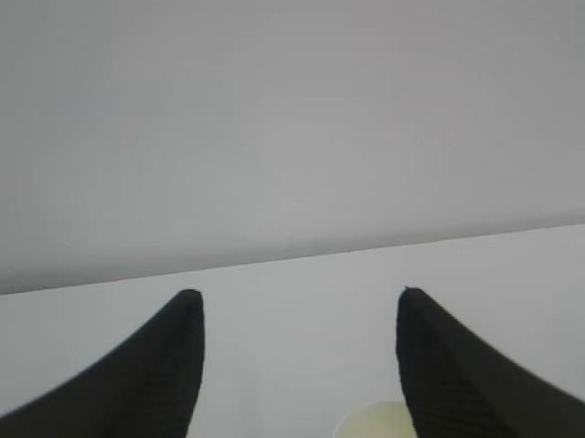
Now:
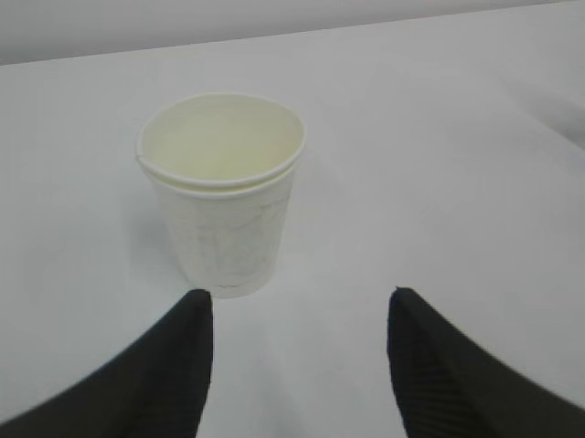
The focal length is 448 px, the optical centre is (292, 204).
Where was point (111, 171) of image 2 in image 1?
[274, 403]
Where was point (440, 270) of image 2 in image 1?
out of view
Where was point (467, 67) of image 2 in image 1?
out of view
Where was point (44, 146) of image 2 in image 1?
[223, 367]
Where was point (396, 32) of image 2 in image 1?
[534, 245]
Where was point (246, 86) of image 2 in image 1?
[388, 307]
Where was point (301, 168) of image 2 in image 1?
hidden
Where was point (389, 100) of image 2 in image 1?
[531, 339]
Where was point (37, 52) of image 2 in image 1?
[219, 256]
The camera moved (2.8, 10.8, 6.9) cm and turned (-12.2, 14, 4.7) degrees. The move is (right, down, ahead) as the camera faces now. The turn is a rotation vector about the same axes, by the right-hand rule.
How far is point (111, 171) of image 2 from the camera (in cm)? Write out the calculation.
Match in image 1: (274, 403)
Lens distortion: small
Without the rotation = (274, 403) rotated by (12.2, -14, -4.7) degrees = (178, 307)
Disparity in y = 307 - 171 = 136 px
Pixels from centre = 307 - 204 = 103 px
Depth = (focal length * move down - pixels from centre * move ahead) / disparity = (448 * 10.8 - 103 * 6.9) / 136 = (4838.4 - 710.7) / 136 = 4127.7 / 136 = 30.4 cm
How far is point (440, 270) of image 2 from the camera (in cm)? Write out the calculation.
Match in image 1: out of view, so can't triangulate
Depth ≈ 25.9 cm
